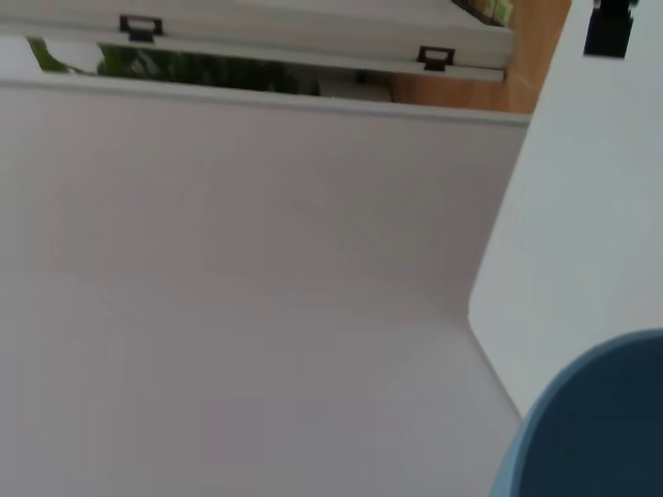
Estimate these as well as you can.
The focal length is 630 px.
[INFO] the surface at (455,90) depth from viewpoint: 2.41 m.
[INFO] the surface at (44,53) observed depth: 2.31 m.
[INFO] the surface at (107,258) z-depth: 0.71 m.
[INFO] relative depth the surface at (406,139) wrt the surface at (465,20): -1.00 m.
